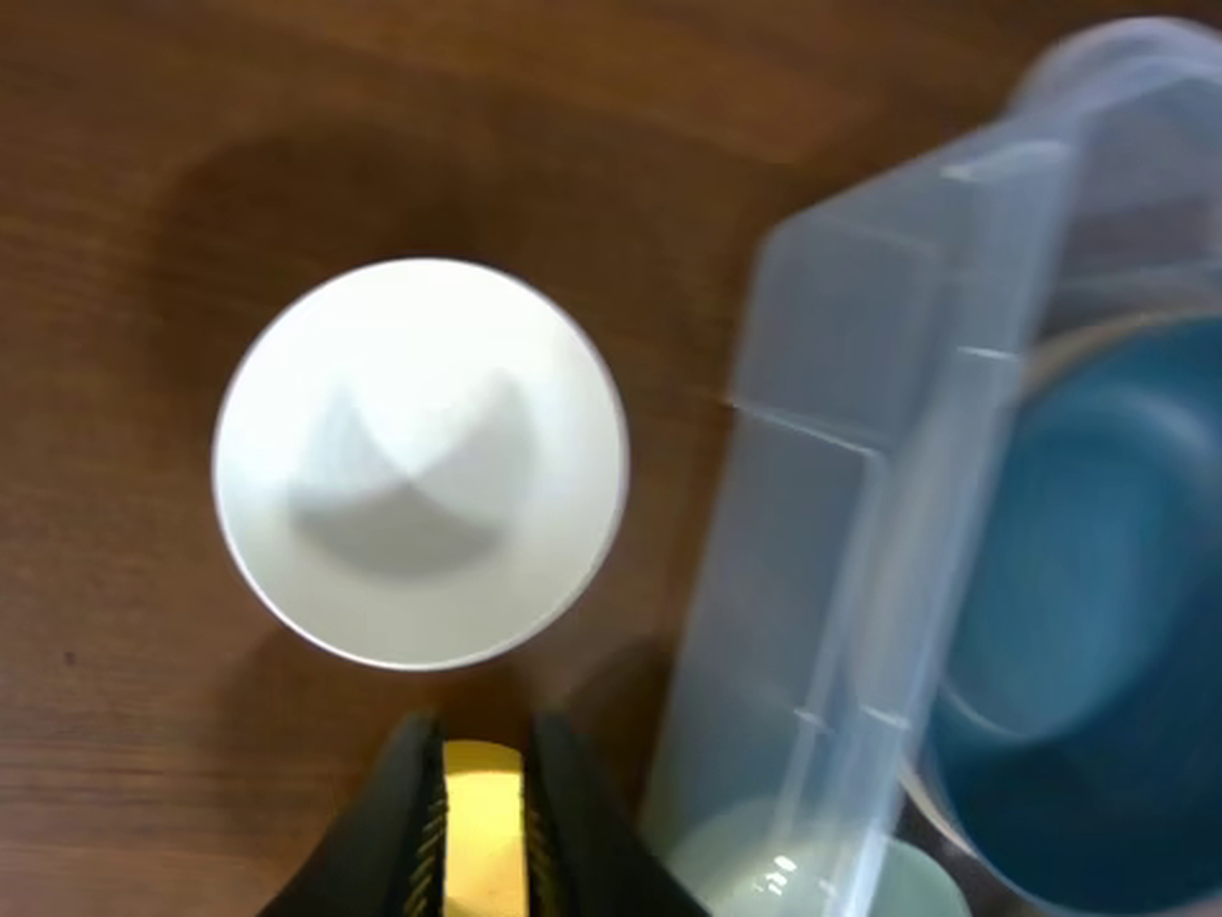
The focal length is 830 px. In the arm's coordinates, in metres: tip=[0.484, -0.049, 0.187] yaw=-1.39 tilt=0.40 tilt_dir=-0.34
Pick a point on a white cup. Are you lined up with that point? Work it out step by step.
White cup: at (423, 449)
Going straight down, the gripper lands at: (372, 496)
Error right in the picture ~ 0.018 m
Error up in the picture ~ 0.016 m
Picture right, in the arm's axes = (cos(yaw), sin(yaw)) = (cos(-1.39), sin(-1.39)) = (0.180, -0.984)
Picture up, in the arm's axes = (-sin(yaw), cos(yaw)) = (0.984, 0.180)
Move = error right * picture right + error up * picture up = 0.018 * (0.180, -0.984) + 0.016 * (0.984, 0.180) = (0.019, -0.015) m
Target = tip + move = (0.484, -0.049) + (0.019, -0.015) = (0.503, -0.064) m
Length of the move = sqrt(0.019**2 + (-0.015)**2) = 0.024 m
Lined up (within 0.02 m)? 0.024 >= 0.02, so no
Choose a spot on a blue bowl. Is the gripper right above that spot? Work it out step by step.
Blue bowl: at (1113, 747)
Going straight down, the gripper lands at: (372, 496)
Error right in the picture ~ 0.281 m
Error up in the picture ~ -0.099 m
Picture right, in the arm's axes = (cos(yaw), sin(yaw)) = (cos(-1.39), sin(-1.39)) = (0.180, -0.984)
Picture up, in the arm's axes = (-sin(yaw), cos(yaw)) = (0.984, 0.180)
Move = error right * picture right + error up * picture up = 0.281 * (0.180, -0.984) + (-0.099) * (0.984, 0.180) = (-0.047, -0.294) m
Target = tip + move = (0.484, -0.049) + (-0.047, -0.294) = (0.437, -0.343) m
Length of the move = sqrt((-0.047)**2 + (-0.294)**2) = 0.298 m
Lined up (within 0.02 m)? 0.298 >= 0.02, so no
